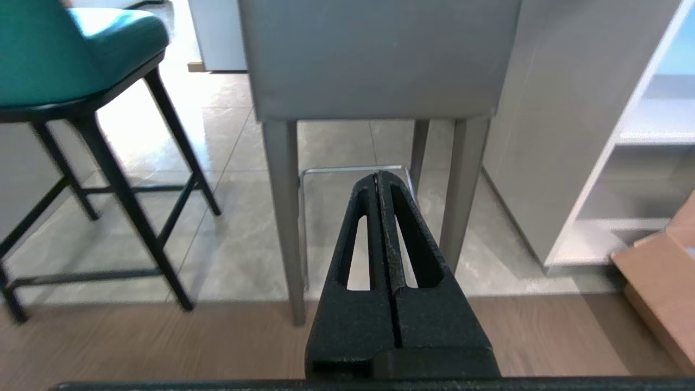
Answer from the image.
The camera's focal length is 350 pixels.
Which of the spot at pixel [600, 305] or the grey stool at pixel [380, 60] is the shorter distance from the camera? -> The grey stool at pixel [380, 60].
Which of the spot at pixel [264, 196] or the spot at pixel [420, 164] is the shorter distance from the camera? -> The spot at pixel [420, 164].
Which of the spot at pixel [344, 179] or the spot at pixel [298, 22] is the shorter distance from the camera? -> The spot at pixel [298, 22].
Which of the spot at pixel [191, 89] or the spot at pixel [130, 146] is the shorter distance from the camera? -> The spot at pixel [130, 146].
need distance the spot at pixel [298, 22] to the grey stool at pixel [380, 60]
Round it. Spell it out. -> Twelve centimetres.
